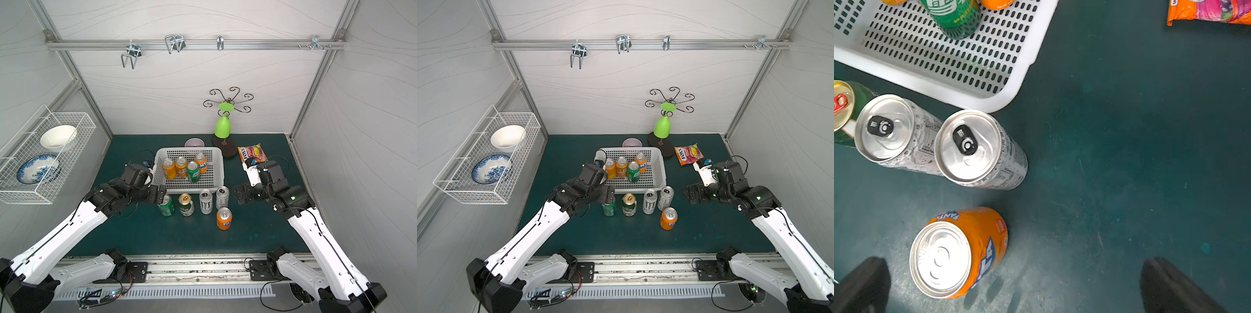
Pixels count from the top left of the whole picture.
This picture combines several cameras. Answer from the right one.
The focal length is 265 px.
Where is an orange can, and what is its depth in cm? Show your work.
Pixel: (951, 256)
Opposite edges: (930, 221), (983, 277)
Size in pixels = sqrt((983 - 930)^2 + (277 - 221)^2) = 77 px
True size ≈ 6.3 cm
Distance from the camera = focal length * true size / size in pixels = 265 * 6.3 / 77 = 21.7 cm
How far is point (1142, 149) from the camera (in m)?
0.324
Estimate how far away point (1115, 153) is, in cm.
32.8
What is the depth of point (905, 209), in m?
0.355
